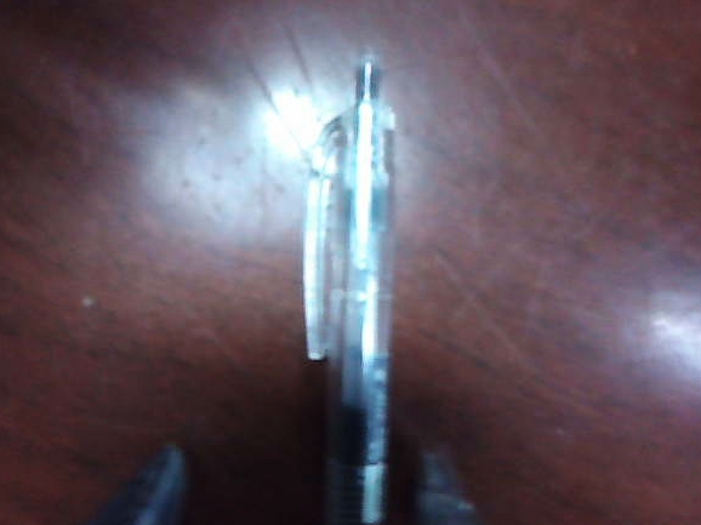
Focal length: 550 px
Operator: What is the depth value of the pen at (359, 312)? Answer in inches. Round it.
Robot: 4 inches.
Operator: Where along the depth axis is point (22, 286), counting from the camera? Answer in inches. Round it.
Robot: 4 inches.
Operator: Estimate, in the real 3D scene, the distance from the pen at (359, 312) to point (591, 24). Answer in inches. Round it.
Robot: 3 inches.
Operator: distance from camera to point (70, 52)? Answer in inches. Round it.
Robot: 4 inches.
